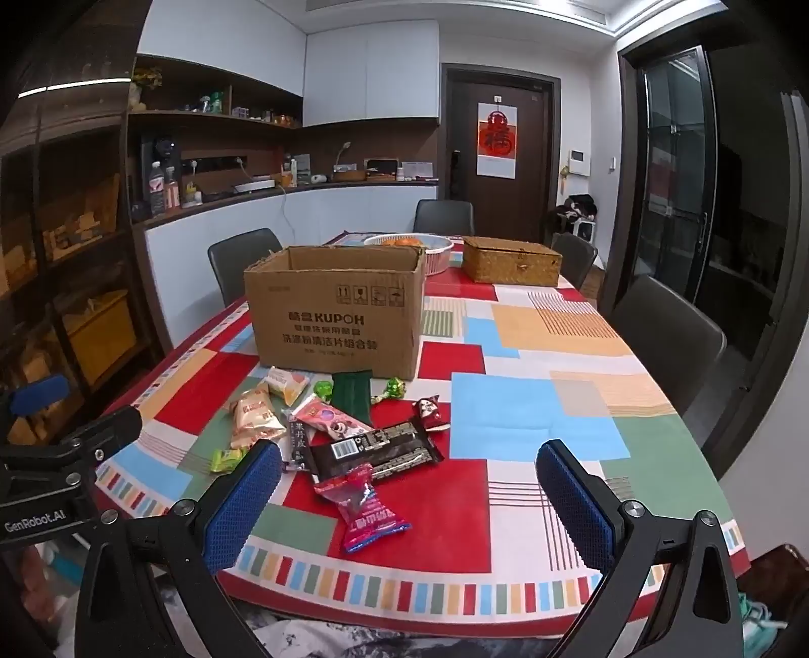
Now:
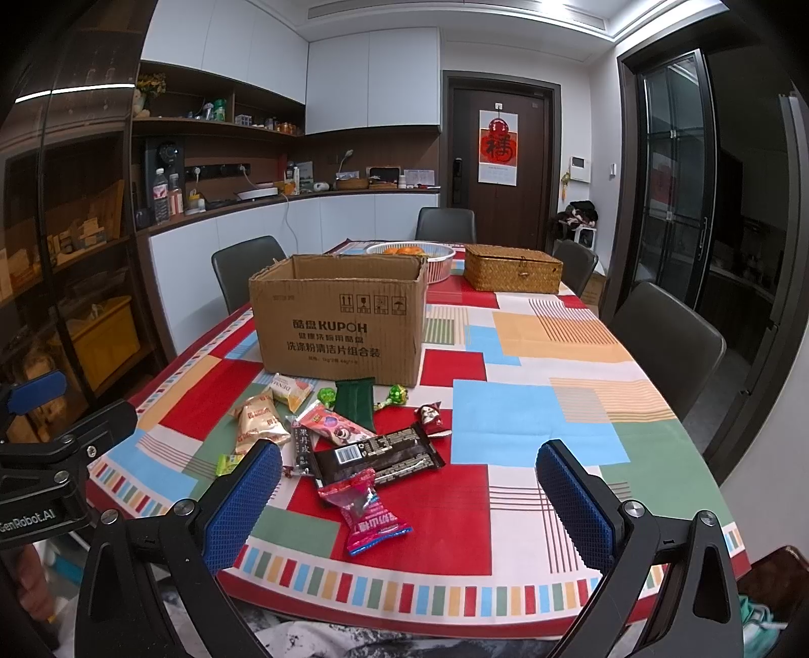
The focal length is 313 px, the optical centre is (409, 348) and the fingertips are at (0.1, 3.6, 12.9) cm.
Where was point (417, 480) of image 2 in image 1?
[415, 475]
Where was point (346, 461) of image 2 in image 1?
[343, 456]
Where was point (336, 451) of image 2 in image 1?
[332, 446]
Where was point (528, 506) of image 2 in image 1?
[527, 502]
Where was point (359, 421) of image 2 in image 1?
[356, 414]
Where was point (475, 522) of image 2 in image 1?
[474, 518]
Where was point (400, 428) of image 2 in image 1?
[398, 422]
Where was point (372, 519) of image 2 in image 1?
[369, 516]
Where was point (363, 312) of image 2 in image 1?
[360, 303]
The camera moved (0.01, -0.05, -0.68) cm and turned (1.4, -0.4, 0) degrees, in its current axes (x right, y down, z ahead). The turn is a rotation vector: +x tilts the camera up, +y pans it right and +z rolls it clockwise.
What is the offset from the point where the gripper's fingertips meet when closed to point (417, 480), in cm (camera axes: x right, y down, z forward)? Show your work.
In image 1: (415, 475)
Lens distortion: small
Corrected for the turn = (415, 475) rotated by (-1.4, 0.4, 0) degrees = (417, 484)
Shift in y = 484 - 480 = 4 px, too small to triangulate
Estimated depth ≈ 29.2 cm
Right of the camera ≈ 0.8 cm
Down from the camera ≈ 13.1 cm
From the fingertips = (right, down, depth) - fingertips = (0.8, 13.1, 29.2) - (0.1, 3.6, 12.9) = (0.7, 9.5, 16.3) cm
Between the fingers? no
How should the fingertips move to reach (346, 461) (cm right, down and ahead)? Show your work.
In image 1: (343, 456)
Lens distortion: small
Corrected for the turn = (343, 456) rotated by (-1.4, 0.4, 0) degrees = (345, 464)
Shift in y = 464 - 461 = 3 px, too small to triangulate
Estimated depth ≈ 28.8 cm
Right of the camera ≈ -6.1 cm
Down from the camera ≈ 11.0 cm
From the fingertips = (right, down, depth) - fingertips = (-6.1, 11.0, 28.8) - (0.1, 3.6, 12.9) = (-6.2, 7.4, 15.9) cm
Between the fingers? no
